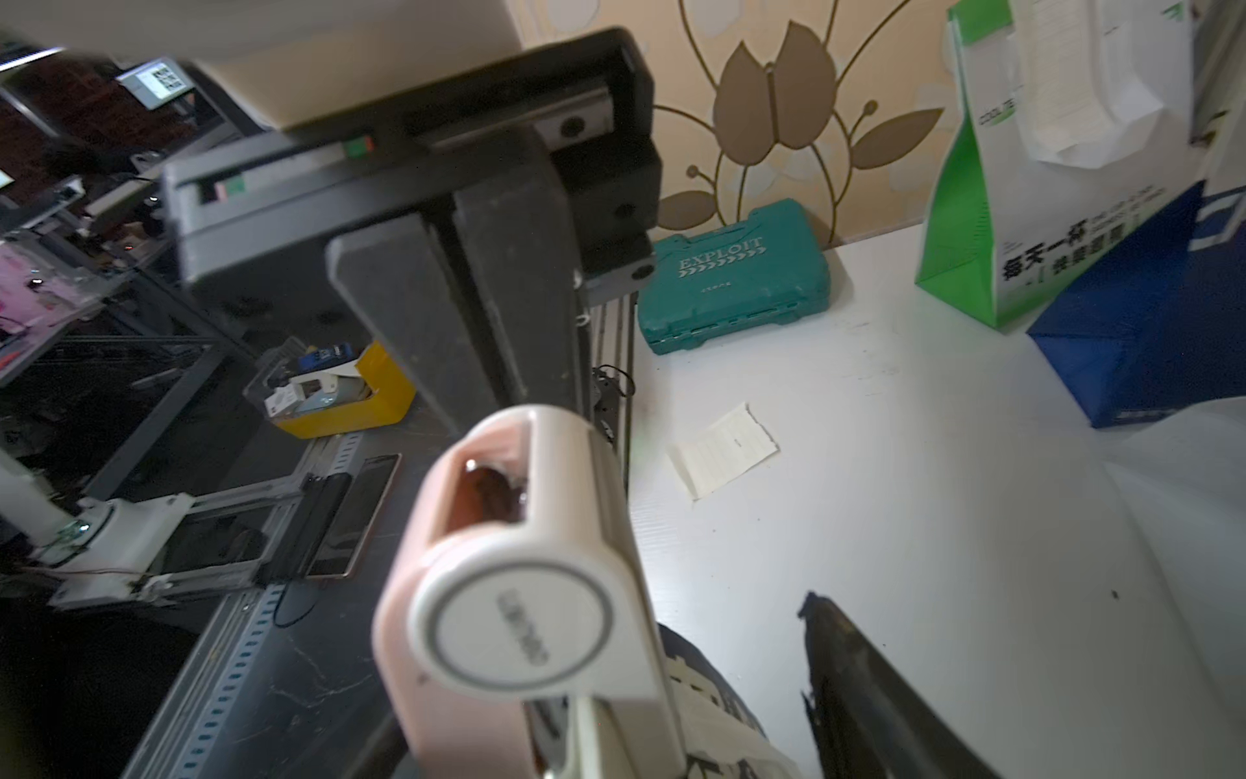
Can you estimate how wide the lined cream receipt at (707,461) actually is? Round it. 6 cm
Tell me how far into the scene the lined cream receipt at (707,461) sits, measured from the camera. Round it. 48 cm
Whats the length of the lined cream receipt at (707,461)
Round it. 10 cm
